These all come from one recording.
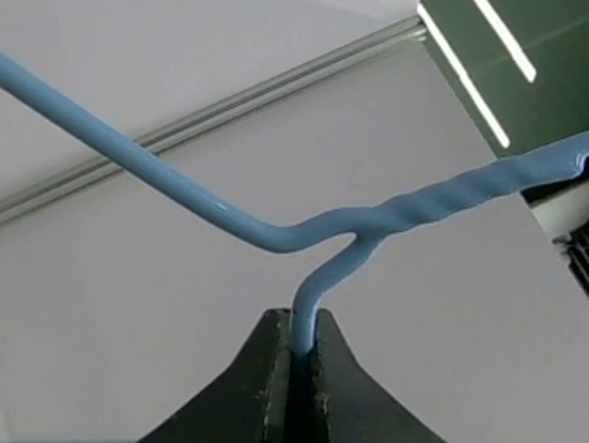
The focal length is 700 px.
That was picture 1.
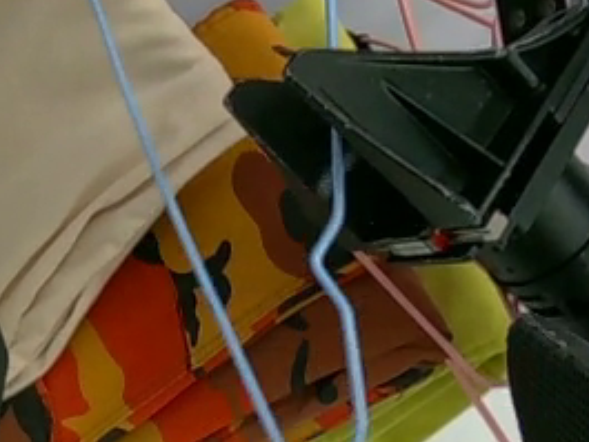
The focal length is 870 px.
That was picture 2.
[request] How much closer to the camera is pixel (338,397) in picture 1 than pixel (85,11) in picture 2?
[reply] 375 mm.
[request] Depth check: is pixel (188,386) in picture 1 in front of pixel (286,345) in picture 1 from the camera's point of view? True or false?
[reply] False.
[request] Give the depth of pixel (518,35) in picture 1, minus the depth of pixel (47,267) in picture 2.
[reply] 1264 mm.
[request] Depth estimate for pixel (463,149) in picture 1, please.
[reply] Around 1059 mm.
